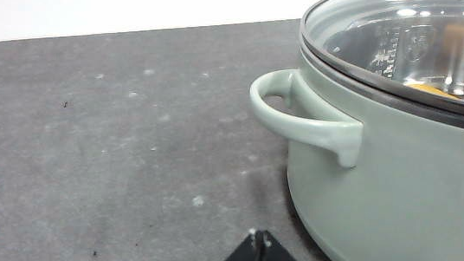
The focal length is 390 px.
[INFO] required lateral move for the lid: right
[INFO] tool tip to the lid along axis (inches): 8.5
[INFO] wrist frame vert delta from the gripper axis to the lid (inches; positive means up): 2.1
